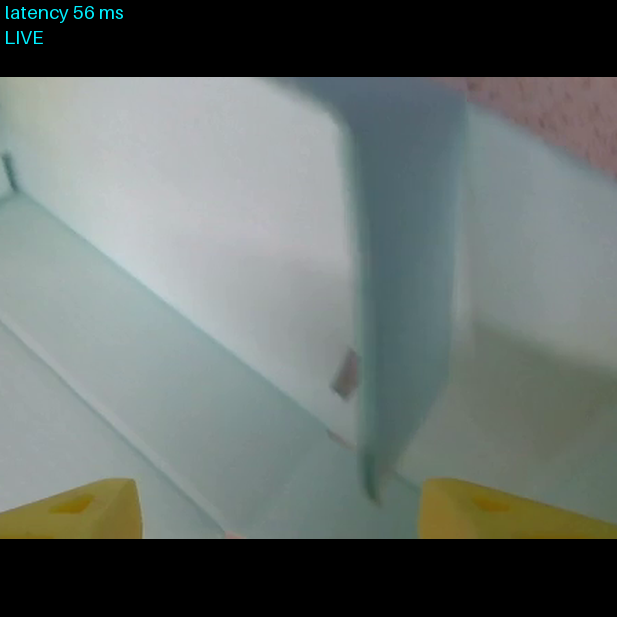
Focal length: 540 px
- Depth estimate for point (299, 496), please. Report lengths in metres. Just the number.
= 0.143
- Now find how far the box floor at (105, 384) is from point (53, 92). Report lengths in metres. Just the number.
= 0.085
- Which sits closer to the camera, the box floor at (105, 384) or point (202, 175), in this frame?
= point (202, 175)
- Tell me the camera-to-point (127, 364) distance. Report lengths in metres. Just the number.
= 0.158
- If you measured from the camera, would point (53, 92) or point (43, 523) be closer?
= point (43, 523)
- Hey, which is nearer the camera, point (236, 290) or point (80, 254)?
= point (236, 290)
